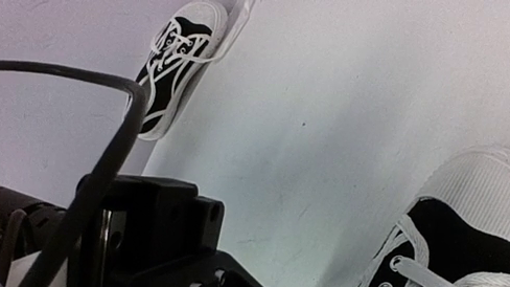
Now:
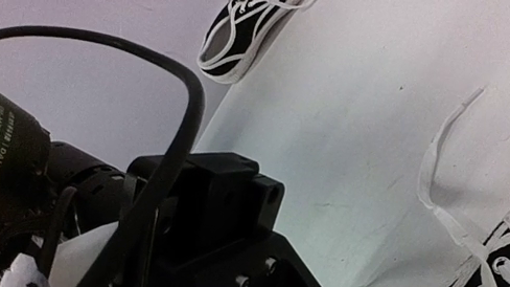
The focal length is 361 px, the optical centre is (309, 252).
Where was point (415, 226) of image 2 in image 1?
[328, 247]
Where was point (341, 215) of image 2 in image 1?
[263, 248]
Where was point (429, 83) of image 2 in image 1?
[327, 115]
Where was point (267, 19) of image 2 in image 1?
[183, 74]
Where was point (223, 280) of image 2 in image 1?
moved
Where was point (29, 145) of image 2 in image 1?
moved
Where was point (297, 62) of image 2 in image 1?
[211, 111]
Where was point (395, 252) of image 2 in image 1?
[314, 273]
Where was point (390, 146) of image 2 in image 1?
[298, 178]
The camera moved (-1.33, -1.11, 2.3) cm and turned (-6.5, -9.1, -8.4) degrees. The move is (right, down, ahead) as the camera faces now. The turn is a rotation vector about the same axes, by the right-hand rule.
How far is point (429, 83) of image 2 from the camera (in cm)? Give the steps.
Same point in image 1: (327, 115)
Lens distortion: too large to triangulate
Depth by eye ≈ 25.3 cm
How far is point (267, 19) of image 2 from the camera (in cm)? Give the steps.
Same point in image 1: (183, 74)
Lens distortion: too large to triangulate
Depth by eye ≈ 43.6 cm
